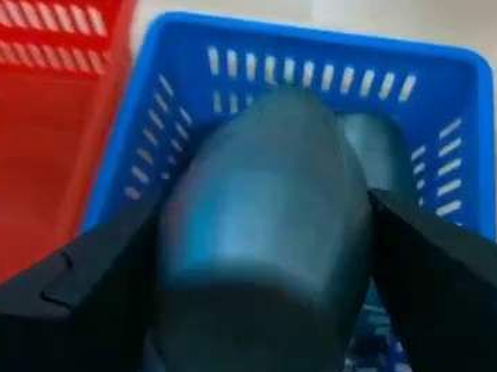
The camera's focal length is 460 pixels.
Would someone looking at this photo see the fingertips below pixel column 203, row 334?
no
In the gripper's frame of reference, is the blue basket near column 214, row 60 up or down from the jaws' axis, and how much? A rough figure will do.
up 1 inch
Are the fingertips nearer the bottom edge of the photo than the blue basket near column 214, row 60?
yes
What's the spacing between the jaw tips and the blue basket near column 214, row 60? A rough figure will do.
3 inches
